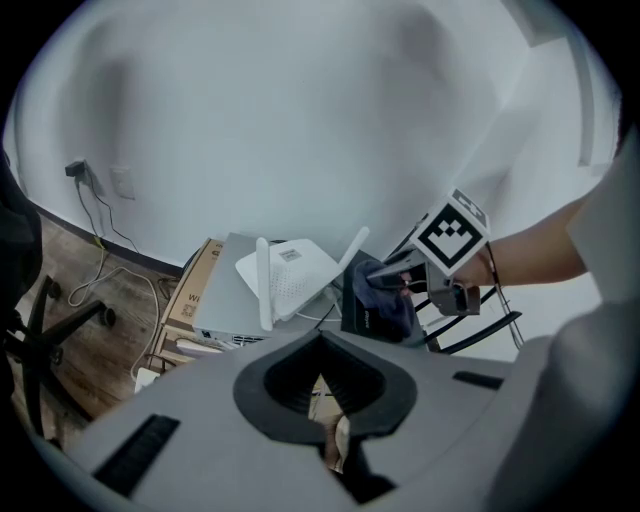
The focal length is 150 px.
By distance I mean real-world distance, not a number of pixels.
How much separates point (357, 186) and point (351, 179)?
0.023m

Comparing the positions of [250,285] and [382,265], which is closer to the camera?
[250,285]

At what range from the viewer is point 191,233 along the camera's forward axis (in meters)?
0.354

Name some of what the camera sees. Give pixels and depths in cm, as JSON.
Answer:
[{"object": "white router", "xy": [295, 276], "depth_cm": 24.2}, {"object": "dark blue cloth", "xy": [389, 295], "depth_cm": 23.7}]

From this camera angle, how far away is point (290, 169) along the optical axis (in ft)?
0.940

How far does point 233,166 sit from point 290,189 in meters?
0.134

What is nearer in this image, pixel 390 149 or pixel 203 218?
pixel 390 149

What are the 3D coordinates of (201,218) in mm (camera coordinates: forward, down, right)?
(331, -99, -313)

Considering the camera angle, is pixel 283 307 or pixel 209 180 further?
pixel 209 180

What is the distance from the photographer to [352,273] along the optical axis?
0.308m

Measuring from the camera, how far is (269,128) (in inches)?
8.81

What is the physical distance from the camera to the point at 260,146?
246mm

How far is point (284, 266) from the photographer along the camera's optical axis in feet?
0.809

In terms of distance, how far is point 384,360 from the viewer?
0.207ft

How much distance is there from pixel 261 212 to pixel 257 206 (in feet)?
0.059

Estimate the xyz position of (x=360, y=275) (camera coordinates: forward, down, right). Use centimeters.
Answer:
(25.9, 3.4, 7.0)

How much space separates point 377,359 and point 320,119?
344 mm

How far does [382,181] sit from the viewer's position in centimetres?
31.6
